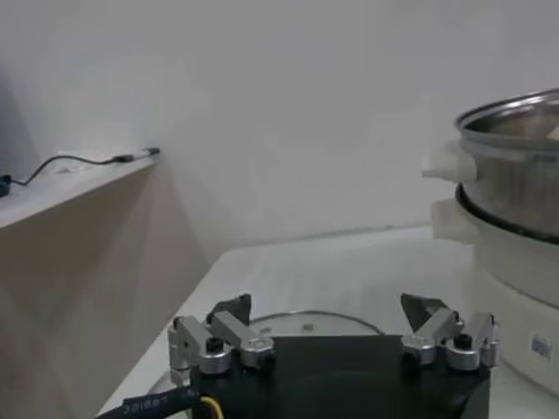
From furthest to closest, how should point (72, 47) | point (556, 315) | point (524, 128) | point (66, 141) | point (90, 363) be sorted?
point (90, 363) > point (66, 141) > point (72, 47) > point (524, 128) > point (556, 315)

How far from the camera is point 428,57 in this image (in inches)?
22.58

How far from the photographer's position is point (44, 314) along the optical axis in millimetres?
927

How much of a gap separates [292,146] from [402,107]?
0.200m

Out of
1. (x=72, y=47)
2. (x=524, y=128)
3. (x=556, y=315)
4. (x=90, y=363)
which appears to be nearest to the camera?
(x=556, y=315)

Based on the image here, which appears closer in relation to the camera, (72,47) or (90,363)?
(72,47)

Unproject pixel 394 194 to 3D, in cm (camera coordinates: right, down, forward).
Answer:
(20.7, -2.7, 65.8)

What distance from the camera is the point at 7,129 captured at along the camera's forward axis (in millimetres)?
787

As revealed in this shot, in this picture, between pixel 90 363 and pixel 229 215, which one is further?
pixel 90 363

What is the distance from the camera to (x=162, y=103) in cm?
69.8

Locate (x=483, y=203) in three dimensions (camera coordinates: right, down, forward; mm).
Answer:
(172, -5, 302)

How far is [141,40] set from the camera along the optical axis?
669 mm

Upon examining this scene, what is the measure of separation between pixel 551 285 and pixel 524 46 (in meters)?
0.444

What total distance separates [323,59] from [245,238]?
0.362 meters

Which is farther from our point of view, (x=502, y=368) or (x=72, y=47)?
(x=72, y=47)

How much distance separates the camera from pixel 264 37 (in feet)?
2.035

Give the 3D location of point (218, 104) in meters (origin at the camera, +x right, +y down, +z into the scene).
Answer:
(-0.108, -0.187, 0.675)

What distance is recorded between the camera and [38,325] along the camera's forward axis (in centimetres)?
94.3

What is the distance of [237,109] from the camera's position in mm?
672

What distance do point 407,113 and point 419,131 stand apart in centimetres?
3.7

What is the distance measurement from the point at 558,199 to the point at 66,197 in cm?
56.9

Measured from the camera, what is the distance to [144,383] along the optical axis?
0.432 metres

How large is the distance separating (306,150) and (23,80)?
21.96 inches
